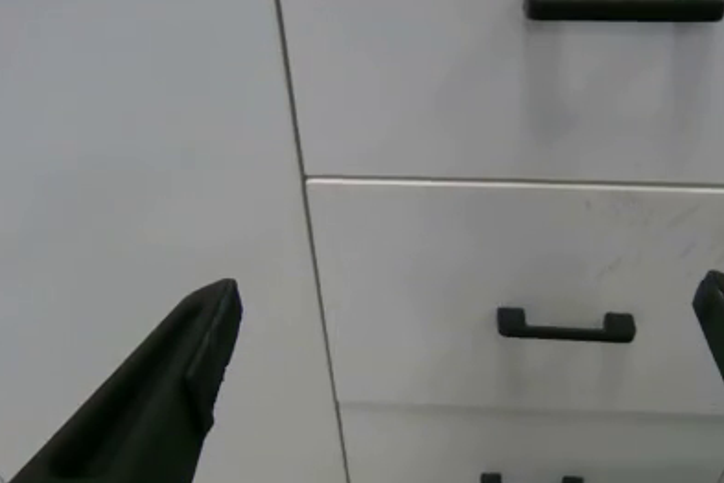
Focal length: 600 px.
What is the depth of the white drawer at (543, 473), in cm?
57.0
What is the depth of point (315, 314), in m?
0.457
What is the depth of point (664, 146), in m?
0.364
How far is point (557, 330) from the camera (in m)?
0.438
